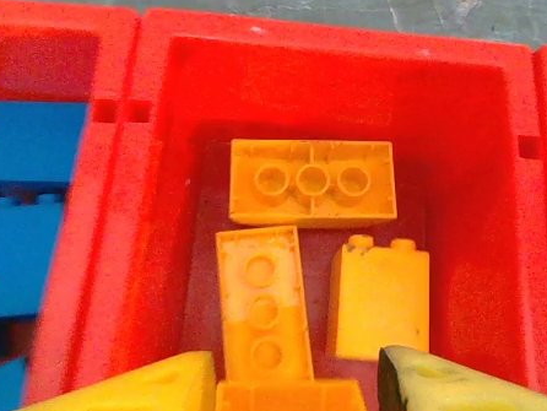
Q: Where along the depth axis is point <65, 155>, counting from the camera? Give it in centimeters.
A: About 17.8cm from the camera.
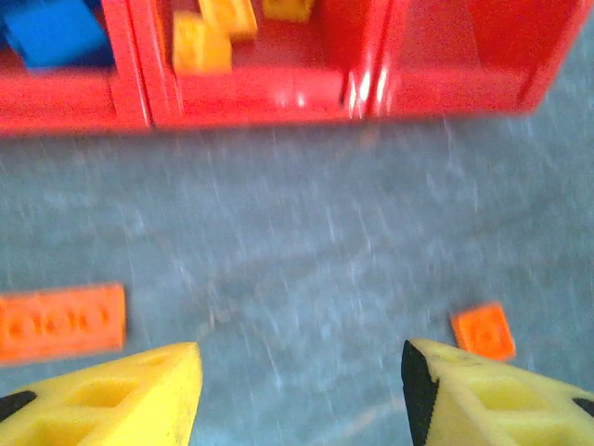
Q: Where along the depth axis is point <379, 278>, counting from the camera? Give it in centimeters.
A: About 23.2cm from the camera.
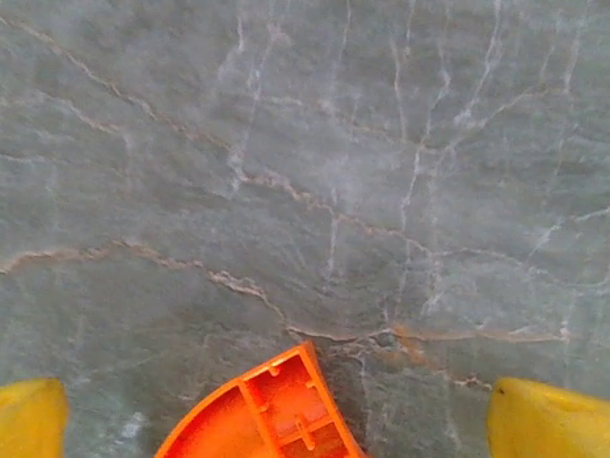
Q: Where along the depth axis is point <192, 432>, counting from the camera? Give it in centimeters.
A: About 11.3cm from the camera.
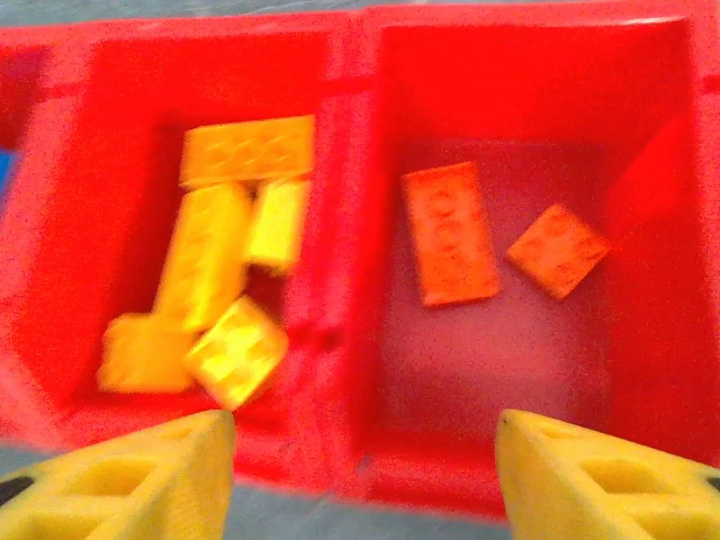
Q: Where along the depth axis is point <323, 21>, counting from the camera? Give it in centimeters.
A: About 16.4cm from the camera.
